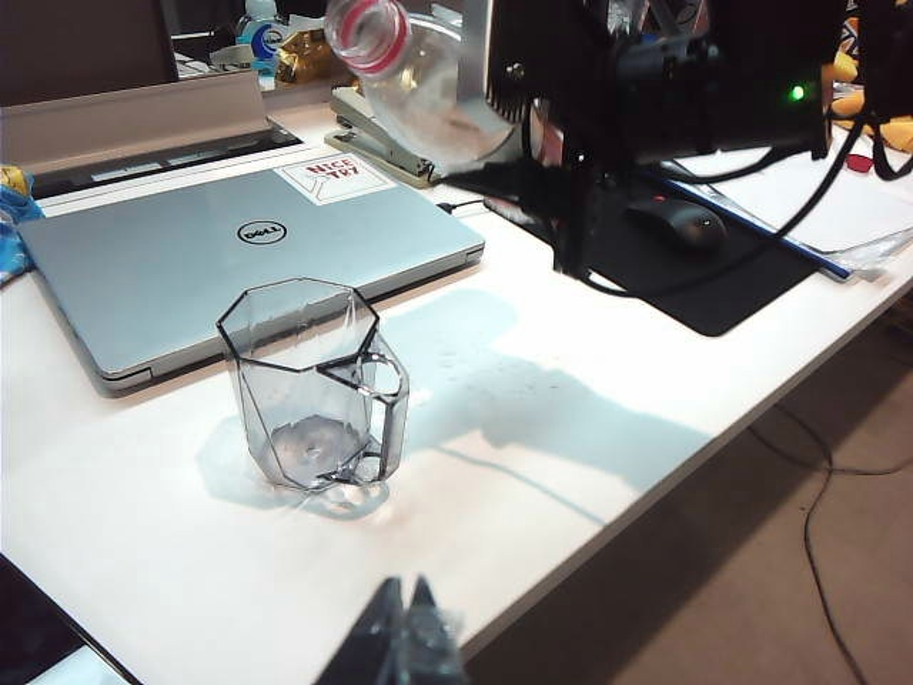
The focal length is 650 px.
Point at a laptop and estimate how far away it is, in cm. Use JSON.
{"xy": [144, 271], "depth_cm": 49.6}
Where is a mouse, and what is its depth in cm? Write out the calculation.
Location: (686, 224)
Edge pixels: (628, 205), (725, 238)
Size in the image = √((725 - 628)² + (238 - 205)²) = 102 px
Physical size ≈ 10.2 cm
Distance from the camera = focal length · physical size / size in the image = 650 · 10.2 / 102 = 65.0 cm
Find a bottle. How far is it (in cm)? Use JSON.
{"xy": [414, 42], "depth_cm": 30.1}
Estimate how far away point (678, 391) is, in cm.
47.5
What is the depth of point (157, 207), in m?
0.571
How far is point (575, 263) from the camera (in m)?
0.341
